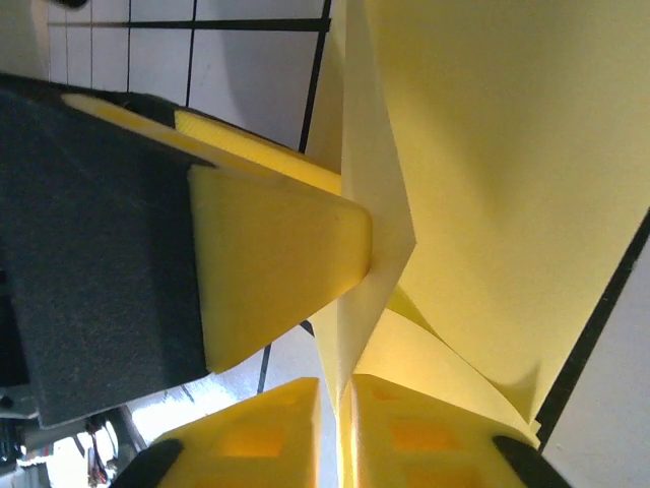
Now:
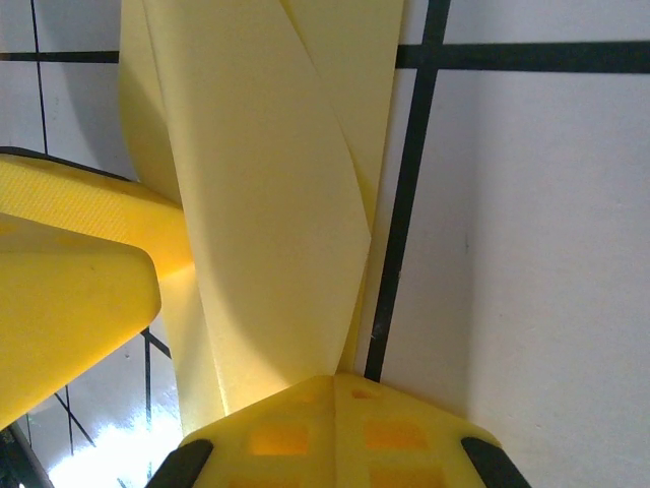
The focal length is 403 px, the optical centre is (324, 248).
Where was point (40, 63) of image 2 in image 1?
[195, 32]
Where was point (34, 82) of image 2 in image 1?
[184, 48]
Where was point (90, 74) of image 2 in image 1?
[254, 41]
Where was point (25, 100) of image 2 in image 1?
[171, 66]
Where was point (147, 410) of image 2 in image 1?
[262, 372]
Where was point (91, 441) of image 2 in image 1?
[190, 396]
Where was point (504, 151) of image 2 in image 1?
out of view
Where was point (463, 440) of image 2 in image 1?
on the gripper
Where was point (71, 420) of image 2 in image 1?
hidden
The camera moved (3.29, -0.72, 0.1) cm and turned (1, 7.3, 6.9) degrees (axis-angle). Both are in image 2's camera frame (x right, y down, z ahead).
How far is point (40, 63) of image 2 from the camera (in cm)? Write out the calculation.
In image 1: (195, 32)
Lens distortion: small
Without the rotation = (195, 32) rotated by (-1, -7.3, -6.9) degrees = (111, 50)
Disparity in x = 111 - 40 = 71 px
Pixels from centre = 111 - 324 = -213 px
Depth = (focal length * move right - pixels from centre * move ahead) / disparity = (403 * 3.29 - (-213) * 0.1) / 71 = (1325.87 - (-21.3)) / 71 = 1347.17 / 71 = 19.0 cm
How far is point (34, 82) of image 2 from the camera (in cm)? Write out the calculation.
In image 1: (184, 48)
Lens distortion: small
Without the rotation = (184, 48) rotated by (-1, -7.3, -6.9) degrees = (101, 68)
Disparity in x = 101 - 34 = 67 px
Pixels from centre = 101 - 324 = -223 px
Depth = (focal length * move right - pixels from centre * move ahead) / disparity = (403 * 3.29 - (-223) * 0.1) / 67 = (1325.87 - (-22.3)) / 67 = 1348.17 / 67 = 20.1 cm
